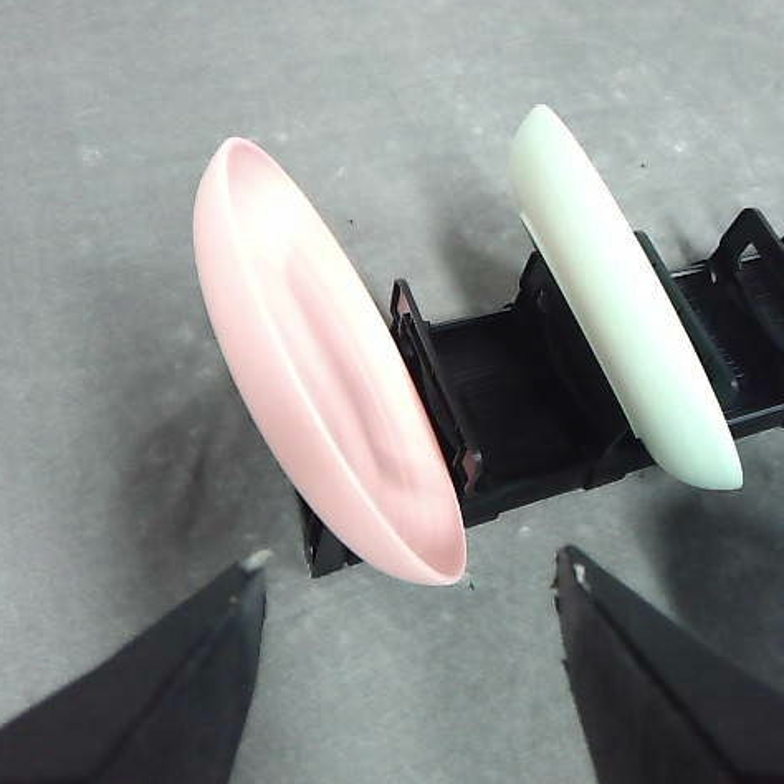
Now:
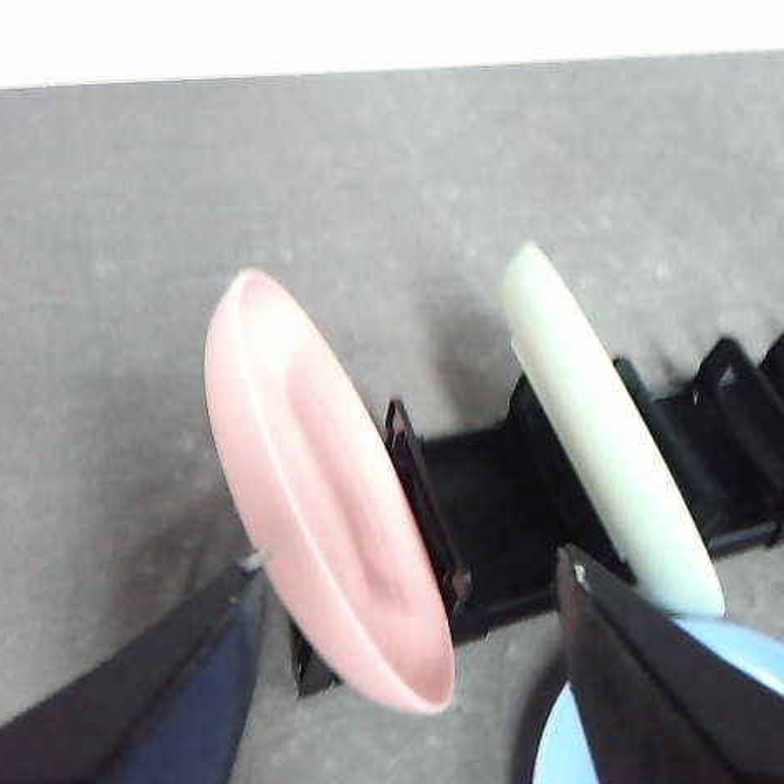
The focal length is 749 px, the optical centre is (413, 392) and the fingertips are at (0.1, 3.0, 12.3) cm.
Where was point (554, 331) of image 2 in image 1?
[568, 194]
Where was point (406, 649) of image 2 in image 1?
[417, 528]
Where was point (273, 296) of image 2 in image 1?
[264, 166]
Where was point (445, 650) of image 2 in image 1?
[456, 529]
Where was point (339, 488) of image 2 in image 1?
[344, 373]
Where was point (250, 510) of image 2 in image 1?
[255, 396]
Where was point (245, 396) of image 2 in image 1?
[240, 276]
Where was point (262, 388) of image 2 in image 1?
[258, 269]
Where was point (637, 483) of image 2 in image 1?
[658, 361]
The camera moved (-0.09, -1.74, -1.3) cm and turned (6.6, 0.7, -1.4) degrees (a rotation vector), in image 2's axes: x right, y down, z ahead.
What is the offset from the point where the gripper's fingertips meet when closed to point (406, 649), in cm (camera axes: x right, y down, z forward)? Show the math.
Same point in image 1: (417, 528)
Lens distortion: small
With the camera's turn undone = (417, 528) rotated by (-6.6, -0.7, 1.4) degrees = (403, 619)
Parallax in y = 619 - 649 = -30 px
Pixels from centre = 619 - 392 = 227 px
Depth = (focal length × move down - pixels from centre × move ahead) / parallax = (749 × (-1.74) - 227 × (-1.3)) / (-30) = (-1303.26 - (-295.1)) / (-30) = -1008.16 / (-30) = 33.6 cm
Right of the camera = (x - centre x) × depth / focal length = (406 - 413) × 33.6 / 749 = -0.3 cm
Down from the camera = (y - centre y) × depth / focal length = (649 - 392) × 33.6 / 749 = 11.5 cm
Offset = (right, down, depth) - fingertips = (-0.3, 11.5, 33.6) - (0.1, 3.0, 12.3) = (-0.4, 8.5, 21.3) cm
If I closed now, would that point be between the fingertips? no
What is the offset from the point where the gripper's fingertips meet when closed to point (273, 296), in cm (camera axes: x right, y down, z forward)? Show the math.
Same point in image 1: (264, 166)
Lens distortion: small
With the camera's turn undone = (264, 166) rotated by (-6.6, -0.7, 1.4) degrees = (263, 253)
Parallax in y = 253 - 296 = -43 px
Pixels from centre = 253 - 392 = -139 px
Depth = (focal length × move down - pixels from centre × move ahead) / parallax = (749 × (-1.74) - (-139) × (-1.3)) / (-43) = (-1303.26 - 180.7) / (-43) = -1483.96 / (-43) = 34.5 cm
Right of the camera = (x - centre x) × depth / focal length = (273 - 413) × 34.5 / 749 = -6.4 cm
Down from the camera = (y - centre y) × depth / focal length = (296 - 392) × 34.5 / 749 = -4.4 cm
Offset = (right, down, depth) - fingertips = (-6.4, -4.4, 34.5) - (0.1, 3.0, 12.3) = (-6.5, -7.4, 22.2) cm
If I closed now, would that point be between the fingertips? no
